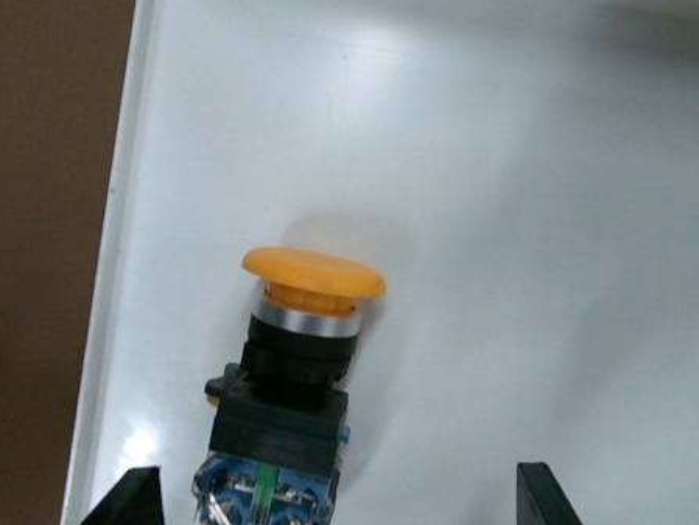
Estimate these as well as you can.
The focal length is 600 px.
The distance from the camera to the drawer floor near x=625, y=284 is 19 centimeters.
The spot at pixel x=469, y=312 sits 19 centimeters from the camera.
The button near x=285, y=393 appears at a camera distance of 17 centimeters.
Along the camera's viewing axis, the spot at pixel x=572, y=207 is 19 centimeters out.
